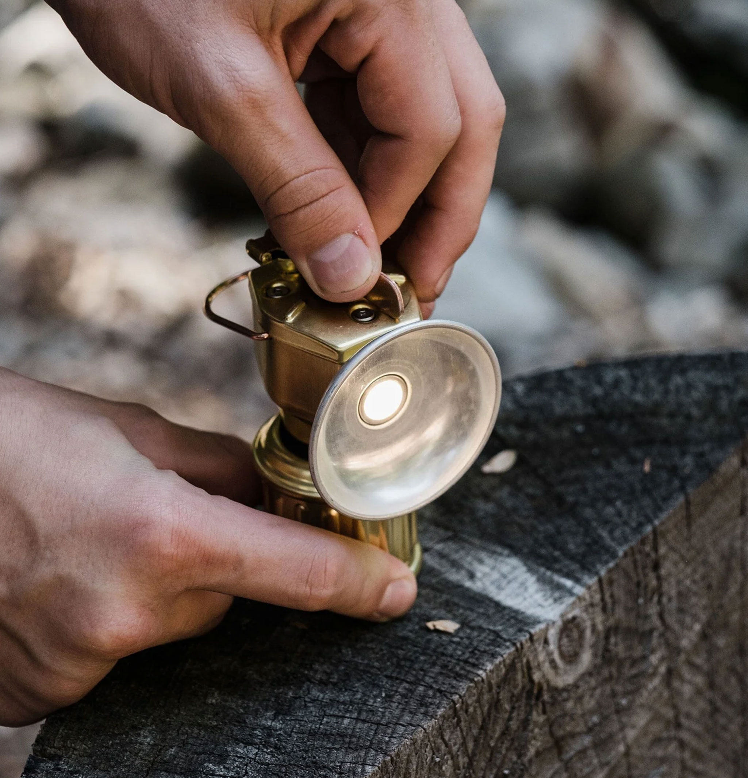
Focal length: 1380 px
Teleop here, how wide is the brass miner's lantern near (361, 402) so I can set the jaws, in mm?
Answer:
61 millimetres.
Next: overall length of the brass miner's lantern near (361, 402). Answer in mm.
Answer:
86 millimetres.
